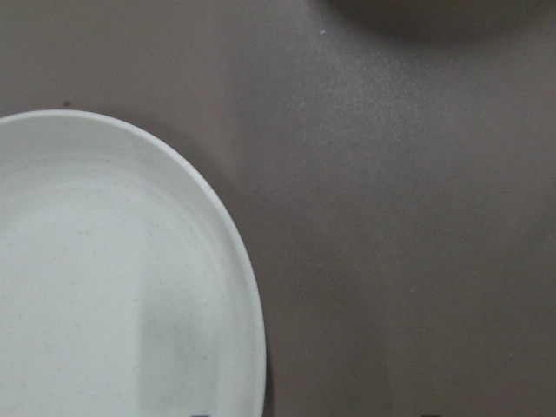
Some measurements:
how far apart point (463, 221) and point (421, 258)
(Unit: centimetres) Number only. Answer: 2.2
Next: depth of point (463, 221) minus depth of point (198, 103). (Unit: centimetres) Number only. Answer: -3.2
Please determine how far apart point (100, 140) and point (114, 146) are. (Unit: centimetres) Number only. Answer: 0.7
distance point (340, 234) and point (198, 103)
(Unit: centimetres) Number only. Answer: 9.1
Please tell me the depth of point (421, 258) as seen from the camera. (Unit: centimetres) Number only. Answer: 15.7
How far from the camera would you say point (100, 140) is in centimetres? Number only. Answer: 17.6
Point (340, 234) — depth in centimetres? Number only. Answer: 16.5
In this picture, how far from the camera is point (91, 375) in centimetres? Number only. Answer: 17.1
